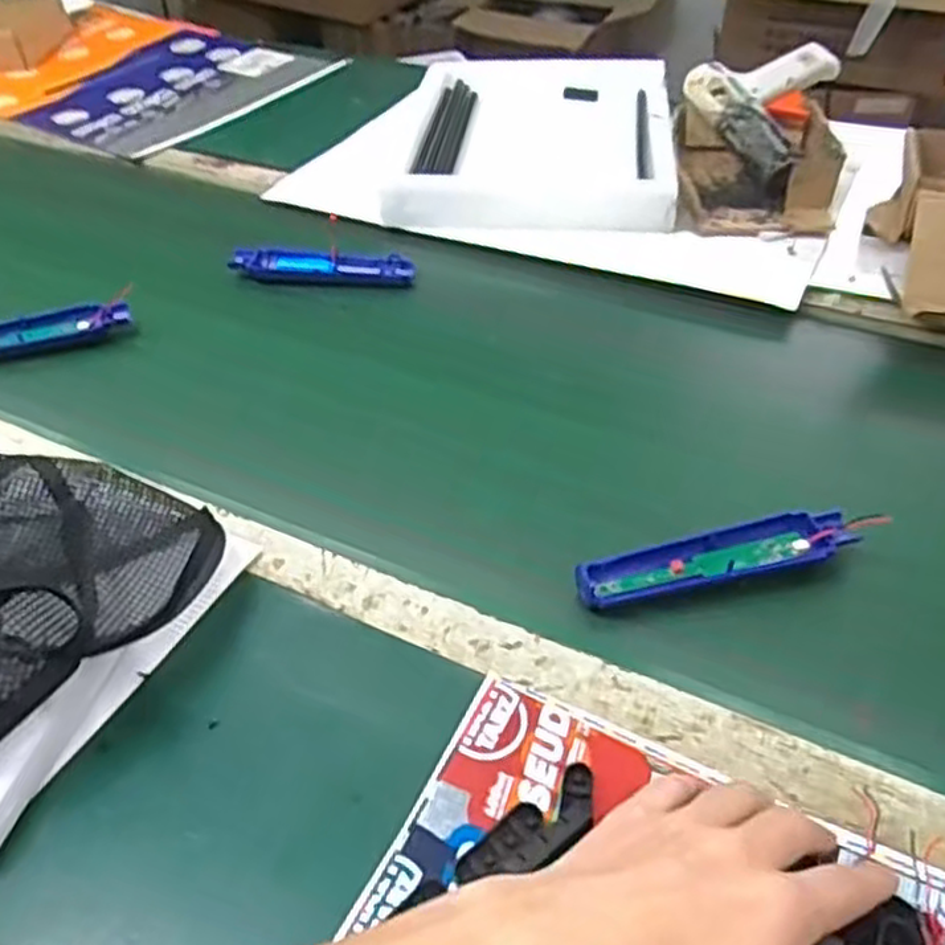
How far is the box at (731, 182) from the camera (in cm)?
86.4
